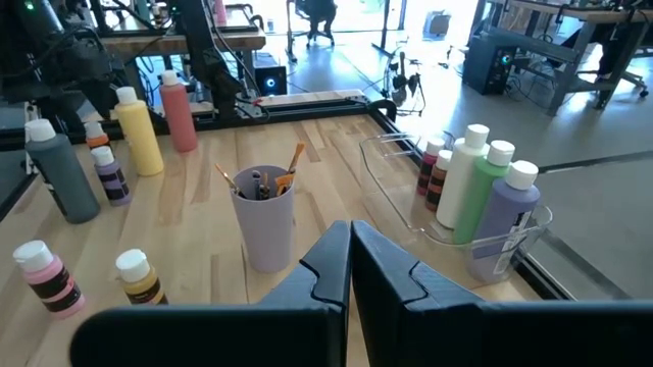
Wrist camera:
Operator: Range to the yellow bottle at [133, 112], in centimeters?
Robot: 55.7
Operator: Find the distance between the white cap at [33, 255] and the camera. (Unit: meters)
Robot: 0.337
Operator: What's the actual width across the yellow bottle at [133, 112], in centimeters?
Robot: 4.9
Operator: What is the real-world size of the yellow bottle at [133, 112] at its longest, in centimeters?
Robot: 16.5
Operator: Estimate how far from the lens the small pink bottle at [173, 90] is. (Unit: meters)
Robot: 0.635
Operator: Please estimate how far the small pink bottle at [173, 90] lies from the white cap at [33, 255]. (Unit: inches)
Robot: 15.4
